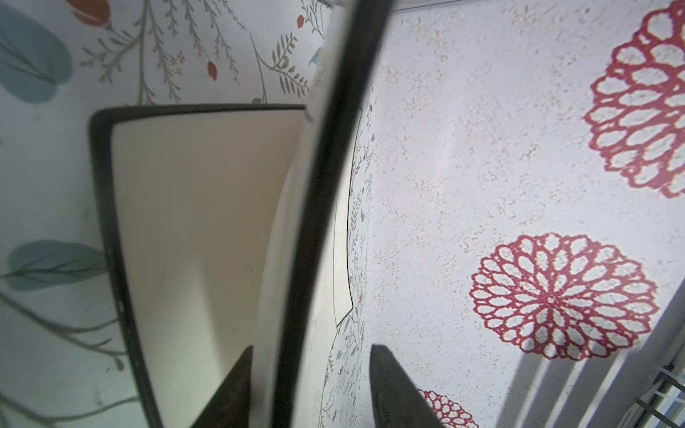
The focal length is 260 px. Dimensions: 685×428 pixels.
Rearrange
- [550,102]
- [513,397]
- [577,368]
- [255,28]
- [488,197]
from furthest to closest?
[513,397], [577,368], [488,197], [550,102], [255,28]

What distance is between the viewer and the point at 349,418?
518 mm

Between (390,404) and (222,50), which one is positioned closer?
(390,404)

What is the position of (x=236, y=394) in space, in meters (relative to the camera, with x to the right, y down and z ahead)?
(-0.026, 0.042, 0.062)

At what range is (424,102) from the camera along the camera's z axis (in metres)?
0.392

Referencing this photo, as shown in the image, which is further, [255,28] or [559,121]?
[559,121]

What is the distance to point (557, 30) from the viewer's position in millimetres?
322

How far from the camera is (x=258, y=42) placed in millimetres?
142

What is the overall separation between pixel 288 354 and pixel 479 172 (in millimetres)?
403

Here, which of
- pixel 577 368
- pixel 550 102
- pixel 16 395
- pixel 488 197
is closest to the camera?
pixel 16 395

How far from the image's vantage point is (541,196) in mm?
384

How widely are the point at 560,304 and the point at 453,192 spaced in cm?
22.2

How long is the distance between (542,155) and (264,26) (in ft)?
1.243

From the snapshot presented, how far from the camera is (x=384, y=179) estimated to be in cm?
45.4

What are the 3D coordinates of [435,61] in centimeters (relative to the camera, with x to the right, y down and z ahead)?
(12.6, -19.7, 37.0)

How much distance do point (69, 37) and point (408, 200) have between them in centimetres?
42.8

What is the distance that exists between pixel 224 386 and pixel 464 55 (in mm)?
422

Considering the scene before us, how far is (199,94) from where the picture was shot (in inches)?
4.43

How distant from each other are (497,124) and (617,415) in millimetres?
459

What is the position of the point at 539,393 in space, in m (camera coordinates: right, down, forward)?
(0.337, 0.291, 0.486)

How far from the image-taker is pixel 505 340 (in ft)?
1.567

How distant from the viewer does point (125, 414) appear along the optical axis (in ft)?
0.334

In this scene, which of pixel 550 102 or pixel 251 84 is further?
pixel 550 102
